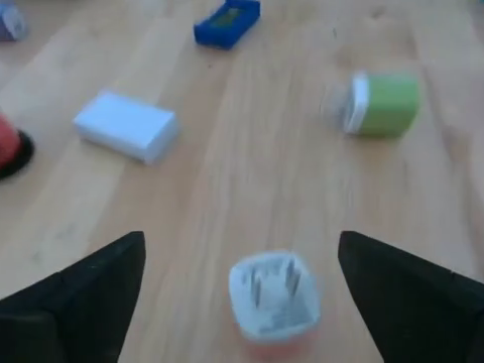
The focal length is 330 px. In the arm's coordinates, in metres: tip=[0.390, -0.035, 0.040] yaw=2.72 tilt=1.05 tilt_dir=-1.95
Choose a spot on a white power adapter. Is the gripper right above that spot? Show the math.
White power adapter: pixel (273, 291)
Going straight down, the gripper lands at: (240, 261)
Offset right in the picture ≈ 0.011 m
Offset up in the picture ≈ -0.012 m
Picture right, in the arm's axes = (cos(yaw), sin(yaw)) = (cos(2.72), sin(2.72)) = (-0.912, 0.409)
Picture up, in the arm's axes = (-sin(yaw), cos(yaw)) = (-0.409, -0.912)
Move = offset right × picture right + offset up × picture up = 0.011 × (-0.912, 0.409) + (-0.012) × (-0.409, -0.912) = (-0.005, 0.015) m
Goal = tip + move = (0.390, -0.035) + (-0.005, 0.015) = (0.385, -0.020) m
Length of the move = √((-0.005)² + 0.015²) = 0.016 m
Lined up (within 0.02 m)? 0.016 < 0.02, so yes
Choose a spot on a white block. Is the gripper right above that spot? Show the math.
White block: pixel (119, 122)
Going straight down, the gripper lands at: (240, 261)
Offset right in the picture ≈ -0.070 m
Offset up in the picture ≈ 0.105 m
Picture right, in the arm's axes = (cos(yaw), sin(yaw)) = (cos(2.72), sin(2.72)) = (-0.912, 0.409)
Picture up, in the arm's axes = (-sin(yaw), cos(yaw)) = (-0.409, -0.912)
Move = offset right × picture right + offset up × picture up = -0.070 × (-0.912, 0.409) + 0.105 × (-0.409, -0.912) = (0.021, -0.124) m
Goal = tip + move = (0.390, -0.035) + (0.021, -0.124) = (0.411, -0.159) m
Length of the move = √(0.021² + (-0.124)²) = 0.126 m
Lined up (within 0.02 m)? 0.126 ≥ 0.02, so no
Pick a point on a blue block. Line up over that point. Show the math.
Blue block: pixel (220, 30)
Going straight down, the gripper lands at: (240, 261)
Offset right in the picture ≈ -0.005 m
Offset up in the picture ≈ 0.212 m
Picture right, in the arm's axes = (cos(yaw), sin(yaw)) = (cos(2.72), sin(2.72)) = (-0.912, 0.409)
Picture up, in the arm's axes = (-sin(yaw), cos(yaw)) = (-0.409, -0.912)
Move = offset right × picture right + offset up × picture up = -0.005 × (-0.912, 0.409) + 0.212 × (-0.409, -0.912) = (-0.082, -0.195) m
Goal = tip + move = (0.390, -0.035) + (-0.082, -0.195) = (0.308, -0.230) m
Length of the move = √((-0.082)² + (-0.195)²) = 0.212 m
Lined up to begin with (within 0.02 m)? 0.212 ≥ 0.02, so no
